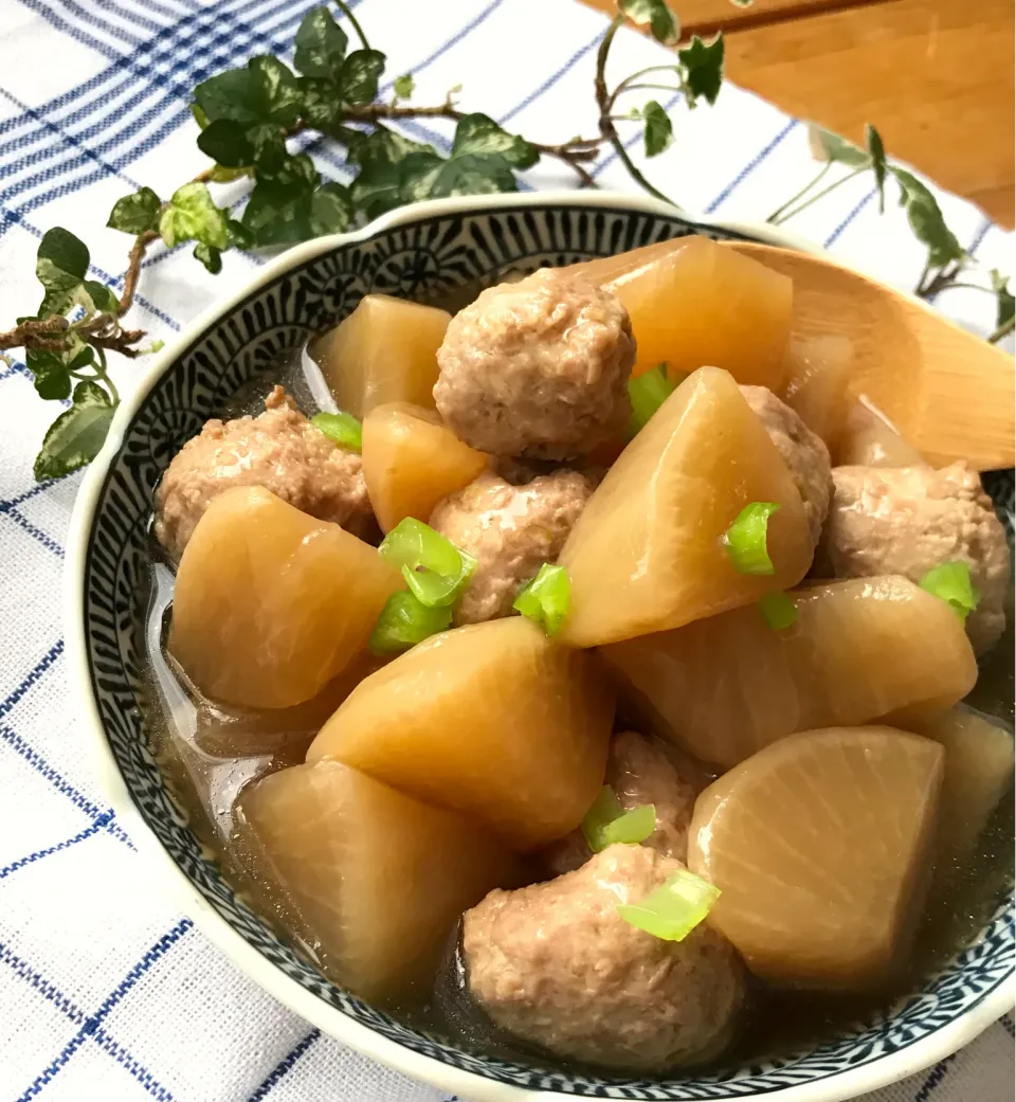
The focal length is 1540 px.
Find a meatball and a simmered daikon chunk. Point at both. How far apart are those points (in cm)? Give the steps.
Meatball: at (603, 969), depth ≈ 20.1 cm
Simmered daikon chunk: at (799, 669), depth ≈ 21.7 cm
Difference in the image plane ≈ 4.7 cm
Depth difference = 21.7 - 20.1 = 1.6 cm
Straight-line distance = √(difference in the image plane² + depth difference²) = √(4.7² + 1.6²) = 5.0 cm
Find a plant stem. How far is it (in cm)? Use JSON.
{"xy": [606, 112], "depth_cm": 30.4}
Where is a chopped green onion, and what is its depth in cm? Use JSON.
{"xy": [672, 907], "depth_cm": 20.0}
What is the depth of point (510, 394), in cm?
22.2
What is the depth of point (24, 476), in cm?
26.8
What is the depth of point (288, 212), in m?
0.288
